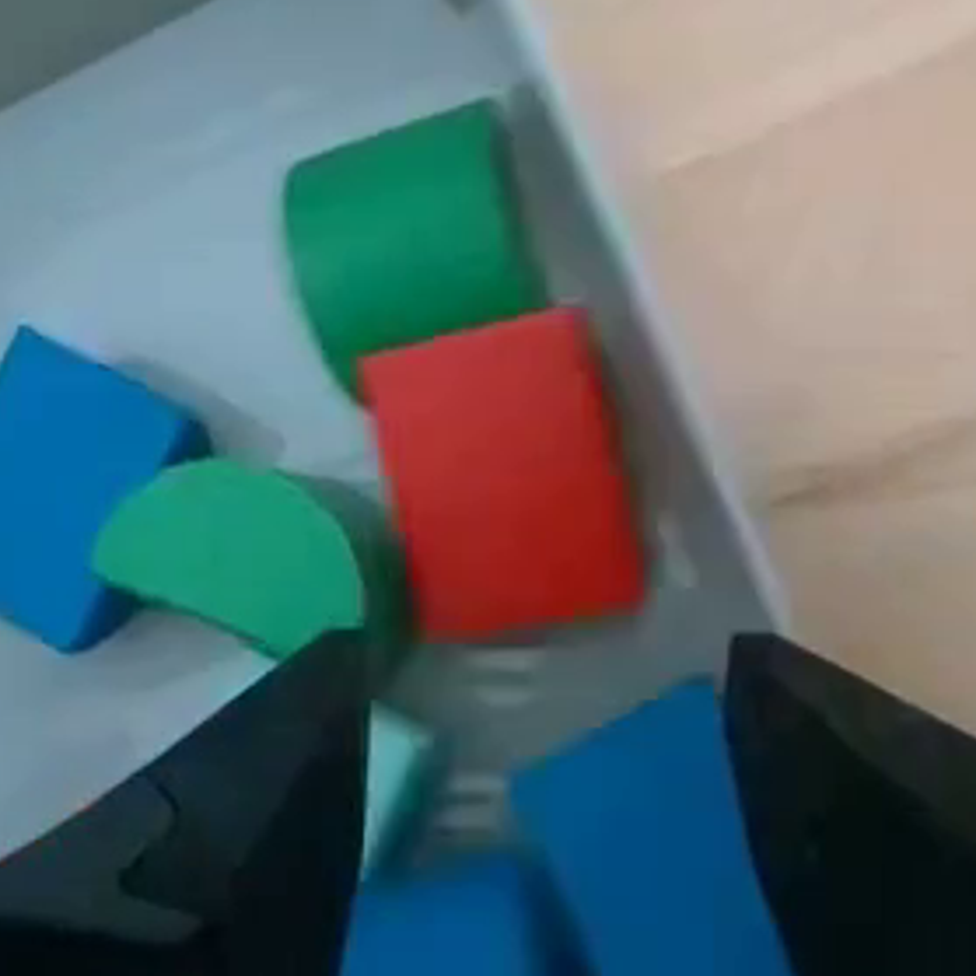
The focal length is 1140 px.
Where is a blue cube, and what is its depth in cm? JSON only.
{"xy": [71, 435], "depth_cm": 15.6}
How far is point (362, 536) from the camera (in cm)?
14.4
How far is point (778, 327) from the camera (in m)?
0.16
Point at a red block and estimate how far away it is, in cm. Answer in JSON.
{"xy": [491, 418], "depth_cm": 14.0}
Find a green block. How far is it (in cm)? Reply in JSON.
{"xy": [407, 239], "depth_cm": 14.6}
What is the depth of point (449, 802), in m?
0.16
